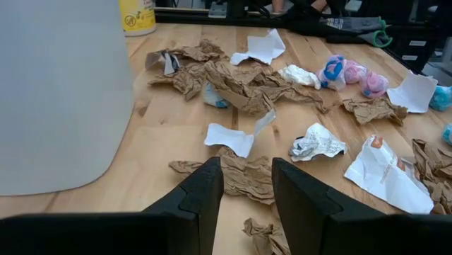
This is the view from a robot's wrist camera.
Operator: Along the camera's left-right direction, which way would the white paper wad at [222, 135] have to move to get farther from the white paper scrap at [378, 171]: left or right?
Robot: left
Operator: If this photo were printed on thin paper and viewed through the back against a light, would the white paper scrap at [378, 171] appear to the left or right of the white paper wad?
Robot: left
